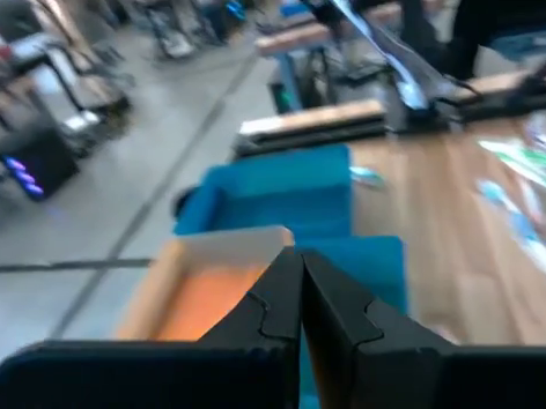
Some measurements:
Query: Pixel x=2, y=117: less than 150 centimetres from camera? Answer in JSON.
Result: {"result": false}
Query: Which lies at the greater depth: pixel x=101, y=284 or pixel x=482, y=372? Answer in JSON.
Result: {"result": "pixel x=101, y=284"}
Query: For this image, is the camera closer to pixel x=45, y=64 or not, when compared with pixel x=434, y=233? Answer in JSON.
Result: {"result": false}
